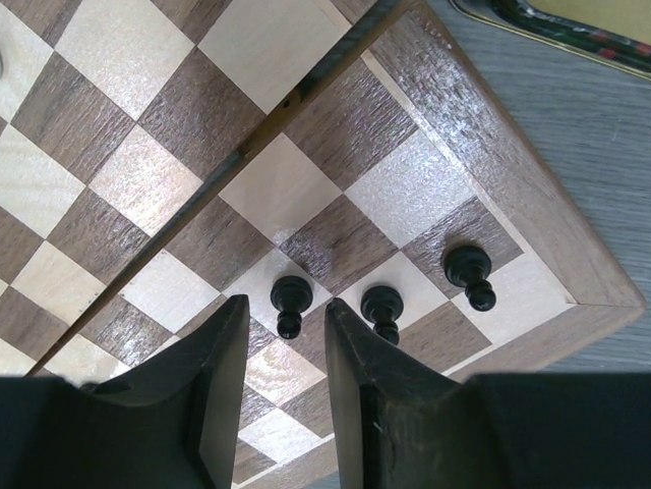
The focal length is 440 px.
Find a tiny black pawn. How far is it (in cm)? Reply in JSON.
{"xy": [290, 290], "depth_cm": 16.0}
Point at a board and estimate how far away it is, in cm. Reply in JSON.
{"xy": [395, 172], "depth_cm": 13.9}
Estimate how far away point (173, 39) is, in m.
0.123
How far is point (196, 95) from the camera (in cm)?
13.0
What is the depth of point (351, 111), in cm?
13.1
